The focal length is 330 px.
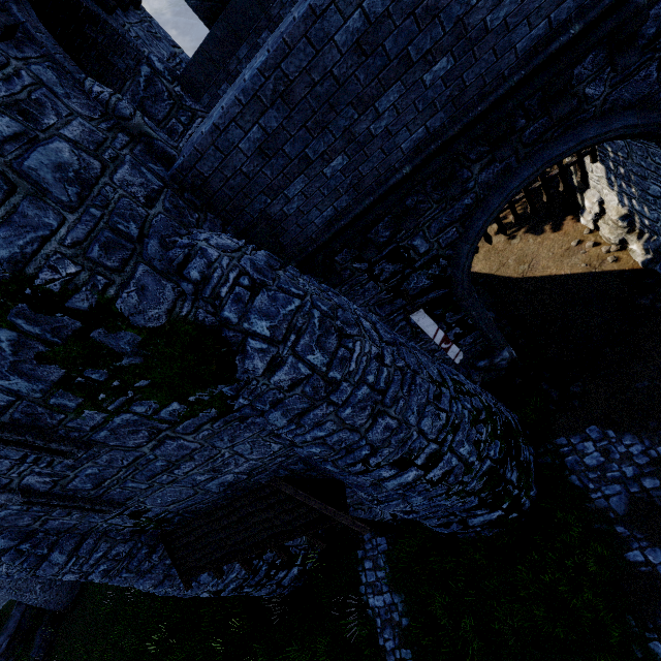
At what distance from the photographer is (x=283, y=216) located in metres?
5.90

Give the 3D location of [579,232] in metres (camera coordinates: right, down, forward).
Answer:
(9.27, -3.63, 12.29)

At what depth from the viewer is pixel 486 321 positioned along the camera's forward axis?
9.29 meters

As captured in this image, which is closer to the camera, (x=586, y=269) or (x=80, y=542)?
(x=80, y=542)

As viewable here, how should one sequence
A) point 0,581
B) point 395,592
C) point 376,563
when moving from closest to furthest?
point 395,592 < point 376,563 < point 0,581

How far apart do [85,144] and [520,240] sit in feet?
48.2

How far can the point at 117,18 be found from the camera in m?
6.84

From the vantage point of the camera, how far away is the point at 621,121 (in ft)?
19.0

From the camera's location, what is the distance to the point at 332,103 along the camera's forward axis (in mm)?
4766

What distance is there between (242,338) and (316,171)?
10.1ft

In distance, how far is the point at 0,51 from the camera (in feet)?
12.5

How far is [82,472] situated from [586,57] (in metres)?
10.9

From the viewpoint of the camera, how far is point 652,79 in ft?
18.2

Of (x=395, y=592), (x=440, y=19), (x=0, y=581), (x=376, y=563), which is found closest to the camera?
(x=440, y=19)

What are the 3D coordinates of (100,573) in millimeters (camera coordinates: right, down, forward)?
(-6127, 6485, 8812)

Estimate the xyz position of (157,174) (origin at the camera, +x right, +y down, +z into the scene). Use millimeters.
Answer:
(-2599, -2351, 4965)

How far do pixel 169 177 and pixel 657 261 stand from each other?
1300 cm

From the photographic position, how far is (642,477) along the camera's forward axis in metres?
8.04

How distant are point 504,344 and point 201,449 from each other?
900 centimetres

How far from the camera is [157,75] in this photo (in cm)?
704

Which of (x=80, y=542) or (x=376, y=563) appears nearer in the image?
(x=80, y=542)

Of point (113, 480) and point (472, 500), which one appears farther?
point (472, 500)

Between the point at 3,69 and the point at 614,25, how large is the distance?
7.76 m
